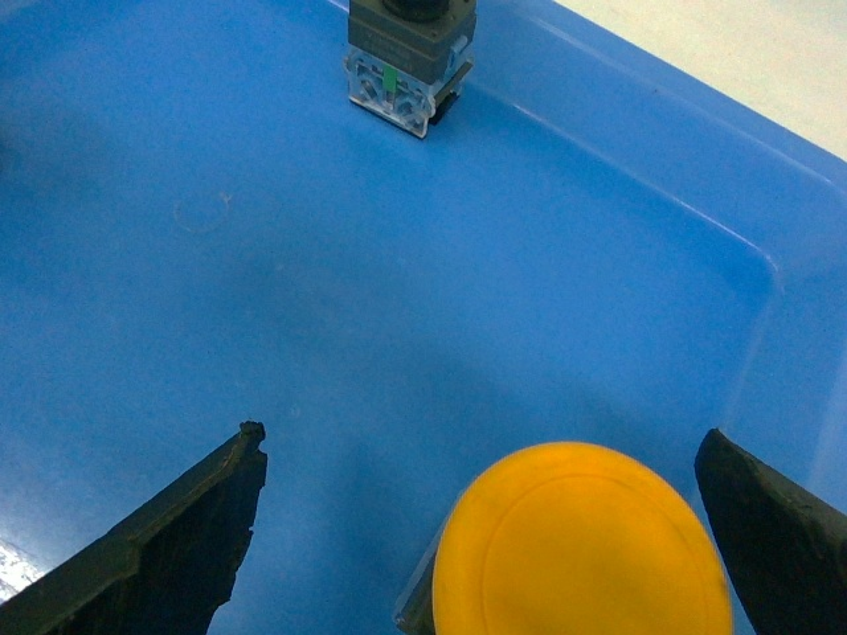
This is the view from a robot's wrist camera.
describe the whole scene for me the camera looks down into a blue plastic tray or bin with a pale surface outside it. a round orange-yellow button sits at the bottom of the view between two black gripper fingers, and a small dark part with a clear base is near the top.
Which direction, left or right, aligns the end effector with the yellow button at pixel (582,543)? right
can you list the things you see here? there's a round orange-yellow button, a dark switch-like part with a clear base, a blue tray and two black gripper fingers.
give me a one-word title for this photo button
